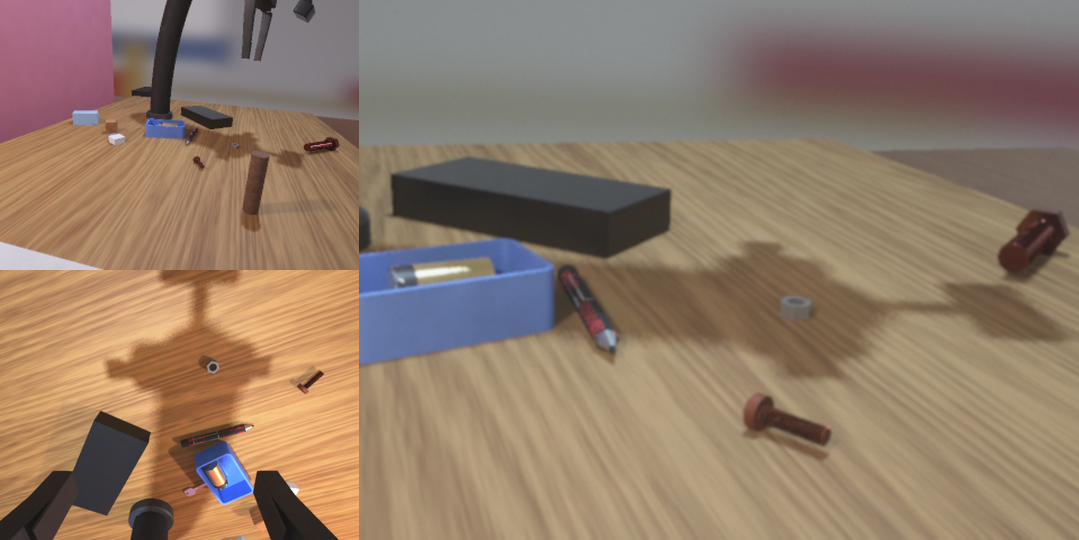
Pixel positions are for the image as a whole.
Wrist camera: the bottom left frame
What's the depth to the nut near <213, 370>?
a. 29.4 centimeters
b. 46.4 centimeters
a. 29.4 centimeters
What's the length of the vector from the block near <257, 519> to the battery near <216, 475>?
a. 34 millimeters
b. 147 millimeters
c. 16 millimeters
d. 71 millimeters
b. 147 millimeters
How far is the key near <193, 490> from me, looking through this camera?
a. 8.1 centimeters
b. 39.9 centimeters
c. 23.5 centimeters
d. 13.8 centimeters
b. 39.9 centimeters
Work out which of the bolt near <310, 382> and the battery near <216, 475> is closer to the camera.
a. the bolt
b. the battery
a. the bolt
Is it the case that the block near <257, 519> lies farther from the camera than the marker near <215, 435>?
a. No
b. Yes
b. Yes
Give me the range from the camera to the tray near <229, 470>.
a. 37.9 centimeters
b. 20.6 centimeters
a. 37.9 centimeters
